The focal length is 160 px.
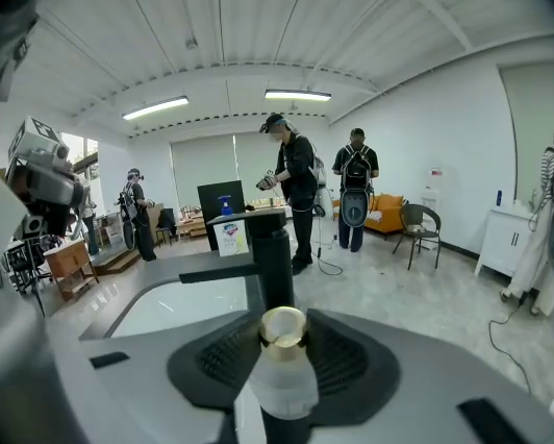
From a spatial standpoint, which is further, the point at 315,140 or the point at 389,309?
the point at 315,140

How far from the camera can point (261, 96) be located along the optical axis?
274.8 cm

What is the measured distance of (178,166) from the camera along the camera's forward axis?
3.681 m

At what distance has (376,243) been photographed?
2149mm

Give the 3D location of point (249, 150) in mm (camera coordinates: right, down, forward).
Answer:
(-715, -1846, 3876)

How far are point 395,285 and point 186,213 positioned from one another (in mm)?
4395

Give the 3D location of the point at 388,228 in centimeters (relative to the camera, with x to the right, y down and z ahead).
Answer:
(182.7, 8.7, 222.4)

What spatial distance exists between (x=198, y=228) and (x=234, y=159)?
1.974 metres

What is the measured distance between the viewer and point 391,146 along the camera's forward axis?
7.782 feet

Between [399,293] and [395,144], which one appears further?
[395,144]

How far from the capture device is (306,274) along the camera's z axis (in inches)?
64.99

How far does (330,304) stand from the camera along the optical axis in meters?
1.163

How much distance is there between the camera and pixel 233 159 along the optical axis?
154.71 inches

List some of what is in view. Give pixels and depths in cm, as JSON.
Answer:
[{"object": "black tap", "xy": [268, 255], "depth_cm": 18.3}]

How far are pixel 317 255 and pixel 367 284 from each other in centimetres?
80.4

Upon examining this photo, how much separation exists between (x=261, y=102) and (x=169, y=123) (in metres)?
2.238

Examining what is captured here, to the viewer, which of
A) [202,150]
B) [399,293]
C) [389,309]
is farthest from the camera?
[202,150]

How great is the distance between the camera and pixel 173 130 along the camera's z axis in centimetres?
333.4
